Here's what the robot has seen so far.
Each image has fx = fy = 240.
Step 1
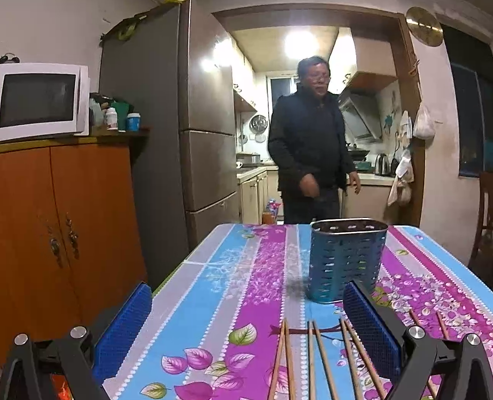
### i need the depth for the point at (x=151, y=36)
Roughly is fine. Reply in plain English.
The camera is 91 cm from the point at (x=151, y=36).

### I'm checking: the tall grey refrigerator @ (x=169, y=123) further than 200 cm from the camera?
Nope

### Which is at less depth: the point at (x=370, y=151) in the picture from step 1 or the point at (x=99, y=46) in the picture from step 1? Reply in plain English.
The point at (x=99, y=46) in the picture from step 1.

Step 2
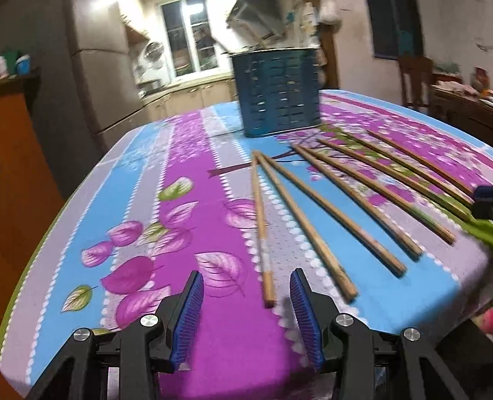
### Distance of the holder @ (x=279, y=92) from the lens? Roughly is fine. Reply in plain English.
It's about 35 cm away.

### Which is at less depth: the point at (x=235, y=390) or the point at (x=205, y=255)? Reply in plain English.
Should be the point at (x=235, y=390).

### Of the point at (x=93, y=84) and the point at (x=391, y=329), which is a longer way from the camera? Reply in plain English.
The point at (x=93, y=84) is deeper.

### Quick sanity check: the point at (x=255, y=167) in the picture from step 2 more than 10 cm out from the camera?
Yep

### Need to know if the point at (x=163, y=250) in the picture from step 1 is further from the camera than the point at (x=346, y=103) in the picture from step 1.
Nope

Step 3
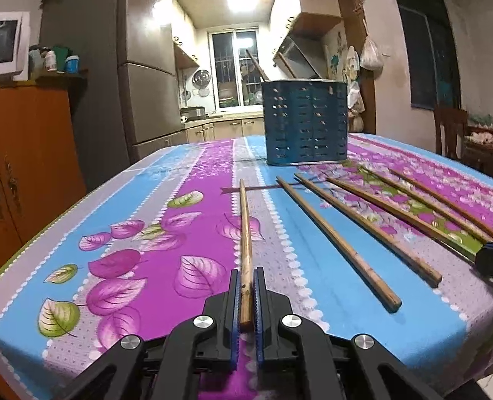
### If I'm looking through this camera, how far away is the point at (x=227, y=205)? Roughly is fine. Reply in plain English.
25 cm, roughly.

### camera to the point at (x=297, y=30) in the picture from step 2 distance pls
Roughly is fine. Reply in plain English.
Approximately 169 cm.

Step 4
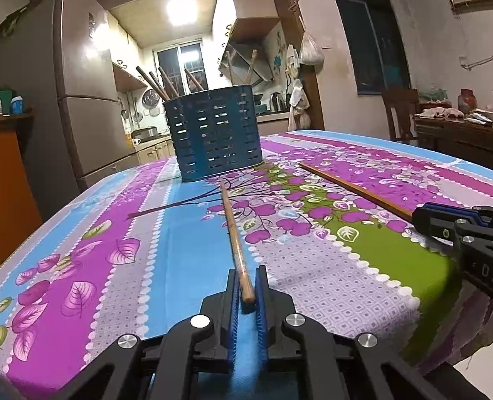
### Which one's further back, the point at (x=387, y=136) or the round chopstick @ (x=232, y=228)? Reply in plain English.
That would be the point at (x=387, y=136).

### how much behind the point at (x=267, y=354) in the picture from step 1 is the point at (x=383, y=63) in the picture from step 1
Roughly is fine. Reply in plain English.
The point at (x=383, y=63) in the picture from step 1 sits 118 cm further back.

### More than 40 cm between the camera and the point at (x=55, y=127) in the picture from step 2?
Yep

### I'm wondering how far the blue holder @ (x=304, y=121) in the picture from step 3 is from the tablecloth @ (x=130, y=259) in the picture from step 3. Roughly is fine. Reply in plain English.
~31 cm

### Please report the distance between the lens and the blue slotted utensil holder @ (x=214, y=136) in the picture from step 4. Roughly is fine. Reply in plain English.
Around 37 cm.

